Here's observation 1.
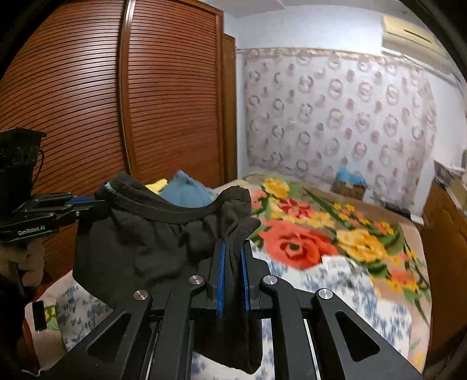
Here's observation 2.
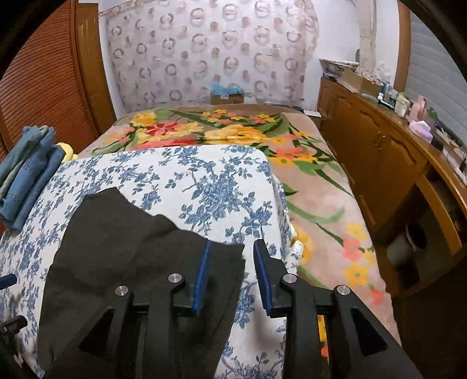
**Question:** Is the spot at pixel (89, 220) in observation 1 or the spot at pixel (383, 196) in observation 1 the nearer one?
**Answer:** the spot at pixel (89, 220) in observation 1

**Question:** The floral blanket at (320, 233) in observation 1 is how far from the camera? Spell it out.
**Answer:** eighty-five centimetres

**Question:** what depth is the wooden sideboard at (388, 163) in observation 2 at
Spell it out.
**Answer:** eighty-one centimetres

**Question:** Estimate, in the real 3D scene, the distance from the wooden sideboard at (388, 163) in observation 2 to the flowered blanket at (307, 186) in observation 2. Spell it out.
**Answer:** seventy-one centimetres

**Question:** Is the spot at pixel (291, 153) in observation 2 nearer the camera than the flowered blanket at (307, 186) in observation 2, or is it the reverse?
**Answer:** the flowered blanket at (307, 186) in observation 2

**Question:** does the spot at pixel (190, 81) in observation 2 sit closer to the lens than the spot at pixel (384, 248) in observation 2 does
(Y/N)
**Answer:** N

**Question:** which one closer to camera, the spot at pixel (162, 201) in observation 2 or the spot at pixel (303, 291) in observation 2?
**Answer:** the spot at pixel (303, 291) in observation 2

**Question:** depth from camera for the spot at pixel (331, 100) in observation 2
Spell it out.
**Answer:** one hundred forty centimetres

